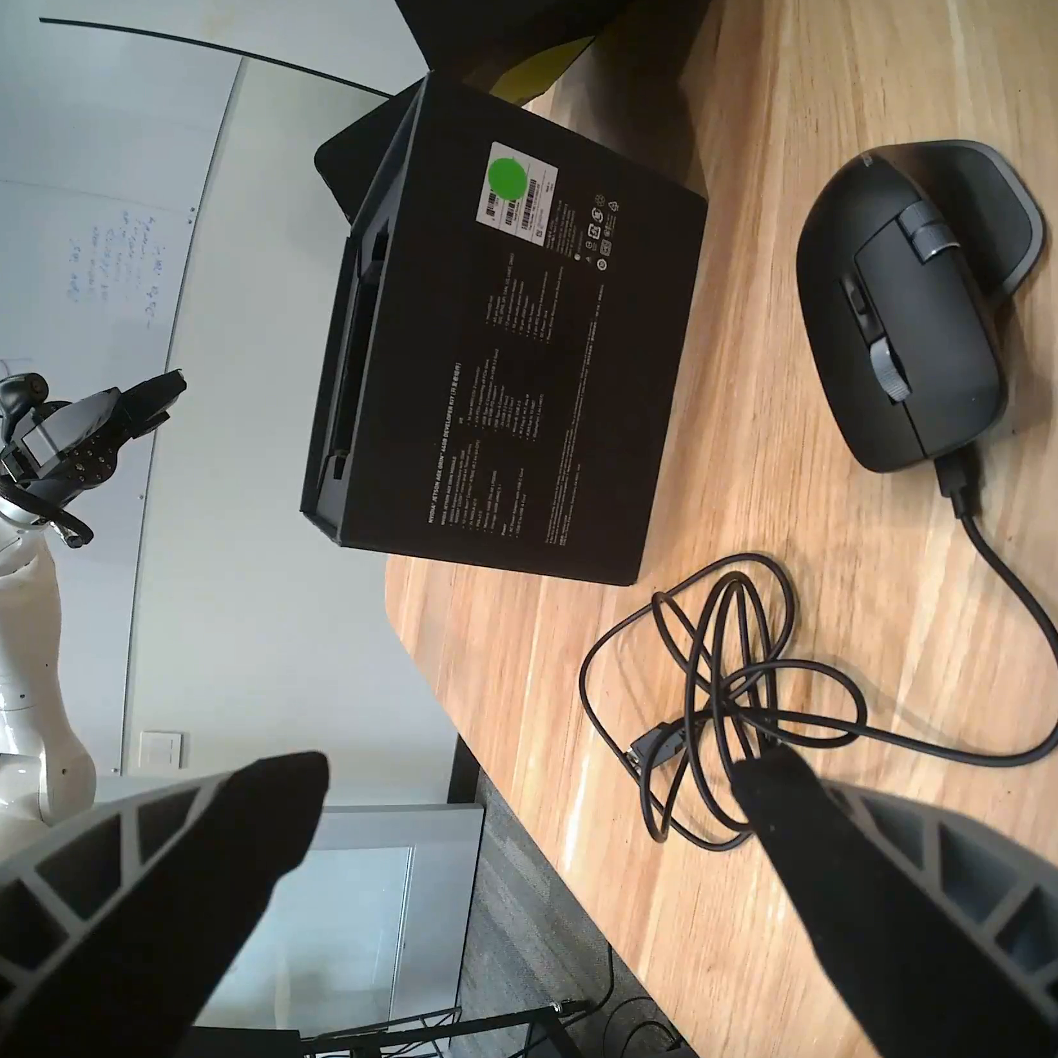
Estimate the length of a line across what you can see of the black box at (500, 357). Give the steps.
Actual size ≈ 20.7 cm
Endpoints: (461, 563), (546, 122)
Apparent size = √((546 − 461)² + (563 − 122)²) = 449 px
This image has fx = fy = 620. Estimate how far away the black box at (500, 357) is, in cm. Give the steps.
Distance from the camera = focal length × actual size / apparent size = 620 × 20.7 / 449 = 28.6 cm
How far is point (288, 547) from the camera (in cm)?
200.5
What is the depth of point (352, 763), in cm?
218.8
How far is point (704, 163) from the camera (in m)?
0.31
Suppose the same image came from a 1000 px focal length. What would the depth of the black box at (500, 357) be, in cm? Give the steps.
Distance from the camera = focal length × actual size / apparent size = 1000 × 20.7 / 449 = 46.1 cm
